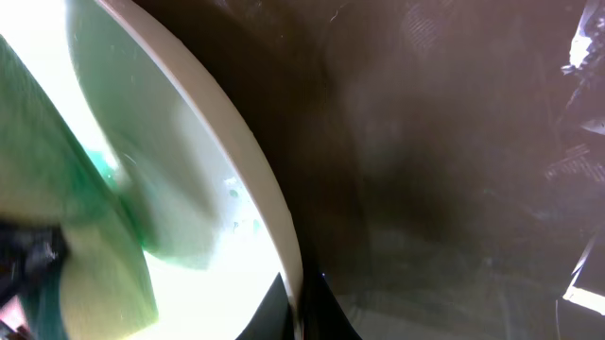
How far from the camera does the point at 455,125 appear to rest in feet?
0.202

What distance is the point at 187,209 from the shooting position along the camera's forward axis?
0.410 feet

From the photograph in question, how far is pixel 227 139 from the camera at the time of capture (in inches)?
3.33

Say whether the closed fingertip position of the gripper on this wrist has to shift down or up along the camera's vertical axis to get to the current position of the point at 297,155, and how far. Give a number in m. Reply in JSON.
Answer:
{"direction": "up", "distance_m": 0.038}

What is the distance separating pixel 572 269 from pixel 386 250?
0.125ft

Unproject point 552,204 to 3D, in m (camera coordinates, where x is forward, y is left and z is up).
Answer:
(0.059, -0.049, -0.007)

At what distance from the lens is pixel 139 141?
0.122 metres

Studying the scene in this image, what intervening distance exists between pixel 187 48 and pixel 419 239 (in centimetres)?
8.1

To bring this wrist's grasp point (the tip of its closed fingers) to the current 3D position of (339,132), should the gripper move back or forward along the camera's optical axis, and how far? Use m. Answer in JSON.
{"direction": "back", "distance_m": 0.021}

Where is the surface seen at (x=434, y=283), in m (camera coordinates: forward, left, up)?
(0.079, -0.035, -0.030)

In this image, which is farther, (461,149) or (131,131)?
(131,131)

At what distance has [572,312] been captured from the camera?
0.216ft

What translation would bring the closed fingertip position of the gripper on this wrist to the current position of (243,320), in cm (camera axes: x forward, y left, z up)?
(4.1, 2.5, -3.3)

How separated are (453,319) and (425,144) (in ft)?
0.164

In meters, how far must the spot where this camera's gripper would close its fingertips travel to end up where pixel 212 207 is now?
0.044

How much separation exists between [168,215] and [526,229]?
127 mm

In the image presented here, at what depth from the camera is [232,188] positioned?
104 millimetres

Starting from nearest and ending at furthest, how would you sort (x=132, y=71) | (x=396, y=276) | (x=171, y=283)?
(x=396, y=276) < (x=132, y=71) < (x=171, y=283)

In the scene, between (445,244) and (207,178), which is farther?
(207,178)

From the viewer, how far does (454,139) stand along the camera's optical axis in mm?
63

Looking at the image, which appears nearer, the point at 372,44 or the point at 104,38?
the point at 372,44

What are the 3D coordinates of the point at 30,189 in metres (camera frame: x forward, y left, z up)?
(0.091, 0.081, -0.006)

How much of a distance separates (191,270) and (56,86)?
0.100m

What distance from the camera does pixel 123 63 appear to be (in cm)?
10.6

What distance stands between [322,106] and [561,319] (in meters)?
0.072

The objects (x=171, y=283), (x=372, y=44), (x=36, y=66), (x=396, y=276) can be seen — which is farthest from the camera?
(x=171, y=283)

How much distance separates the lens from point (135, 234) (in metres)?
0.149
